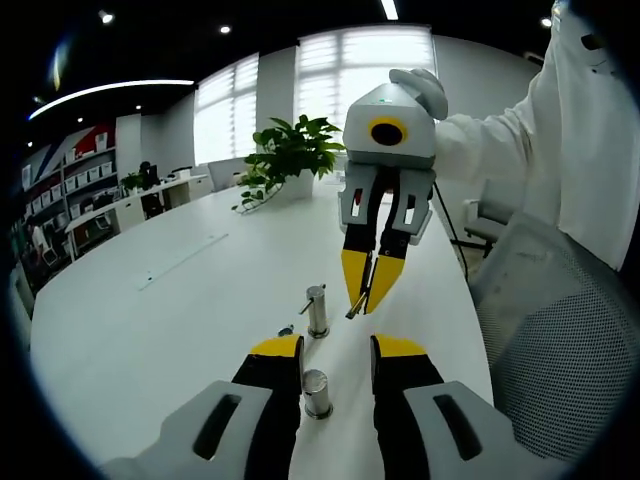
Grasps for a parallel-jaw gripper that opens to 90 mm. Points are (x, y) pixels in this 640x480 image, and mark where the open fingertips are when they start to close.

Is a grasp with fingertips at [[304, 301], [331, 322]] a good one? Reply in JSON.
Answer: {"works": true}

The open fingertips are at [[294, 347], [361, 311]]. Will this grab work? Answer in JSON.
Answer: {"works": false, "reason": "misses"}

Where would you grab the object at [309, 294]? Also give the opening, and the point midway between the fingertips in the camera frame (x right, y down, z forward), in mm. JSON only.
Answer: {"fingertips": [[299, 300], [334, 326]], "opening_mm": 60, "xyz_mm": [-19, 79, 228]}

